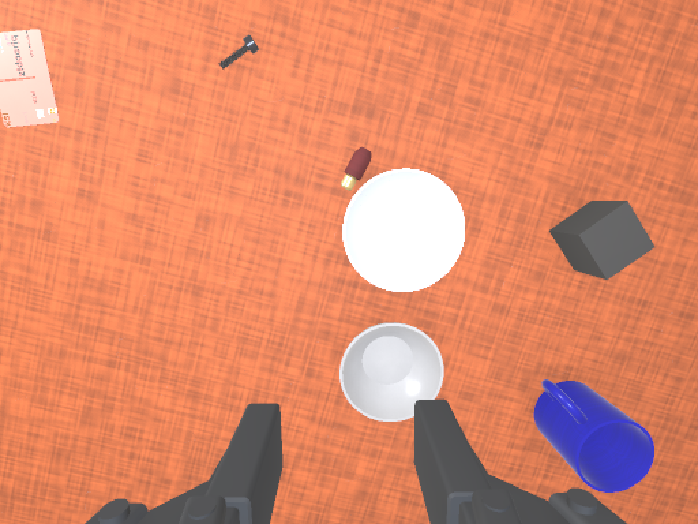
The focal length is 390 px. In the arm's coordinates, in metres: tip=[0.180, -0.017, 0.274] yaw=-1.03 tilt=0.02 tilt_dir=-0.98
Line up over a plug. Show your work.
Plug: pixel (356, 168)
Spot straight below the gripper: (339, 259)
Error right in the picture ≈ 0.018 m
Error up in the picture ≈ 0.093 m
Picture right, in the arm's axes = (cos(yaw), sin(yaw)) = (cos(-1.03), sin(-1.03)) = (0.515, -0.857)
Picture up, in the arm's axes = (-sin(yaw), cos(yaw)) = (0.857, 0.515)
Move = error right · picture right + error up · picture up = 0.018 · (0.515, -0.857) + 0.093 · (0.857, 0.515) = (0.089, 0.032) m
New position = tip + move = (0.180, -0.017) + (0.089, 0.032) = (0.269, 0.015) m
Length of the move = √(0.089² + 0.032²) = 0.095 m
Lined up to begin with (within 0.02 m)? 0.095 ≥ 0.02, so no
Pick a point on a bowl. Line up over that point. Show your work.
Bowl: pixel (404, 229)
Spot straight below the gripper: (339, 259)
Error right in the picture ≈ 0.068 m
Error up in the picture ≈ 0.030 m
Picture right, in the arm's axes = (cos(yaw), sin(yaw)) = (cos(-1.03), sin(-1.03)) = (0.515, -0.857)
Picture up, in the arm's axes = (-sin(yaw), cos(yaw)) = (0.857, 0.515)
Move = error right · picture right + error up · picture up = 0.068 · (0.515, -0.857) + 0.030 · (0.857, 0.515) = (0.061, -0.043) m
New position = tip + move = (0.180, -0.017) + (0.061, -0.043) = (0.241, -0.060) m
Length of the move = √(0.061² + (-0.043)²) = 0.075 m
Lined up to begin with (within 0.02 m)? 0.075 ≥ 0.02, so no
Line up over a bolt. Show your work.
Bolt: pixel (240, 52)
Spot straight below the gripper: (339, 259)
Error right in the picture ≈ -0.090 m
Error up in the picture ≈ 0.203 m
Picture right, in the arm's axes = (cos(yaw), sin(yaw)) = (cos(-1.03), sin(-1.03)) = (0.515, -0.857)
Picture up, in the arm's axes = (-sin(yaw), cos(yaw)) = (0.857, 0.515)
Move = error right · picture right + error up · picture up = -0.090 · (0.515, -0.857) + 0.203 · (0.857, 0.515) = (0.128, 0.182) m
New position = tip + move = (0.180, -0.017) + (0.128, 0.182) = (0.308, 0.165) m
Length of the move = √(0.128² + 0.182²) = 0.223 m
Lined up to begin with (within 0.02 m)? 0.223 ≥ 0.02, so no
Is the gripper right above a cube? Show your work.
Cube: pixel (601, 238)
Spot straight below the gripper: (339, 259)
Error right in the picture ≈ 0.247 m
Error up in the picture ≈ 0.023 m
Picture right, in the arm's axes = (cos(yaw), sin(yaw)) = (cos(-1.03), sin(-1.03)) = (0.515, -0.857)
Picture up, in the arm's axes = (-sin(yaw), cos(yaw)) = (0.857, 0.515)
Move = error right · picture right + error up · picture up = 0.247 · (0.515, -0.857) + 0.023 · (0.857, 0.515) = (0.147, -0.200) m
New position = tip + move = (0.180, -0.017) + (0.147, -0.200) = (0.327, -0.217) m
Length of the move = √(0.147² + (-0.200)²) = 0.248 m
Lined up (within 0.02 m)? 0.248 ≥ 0.02, so no
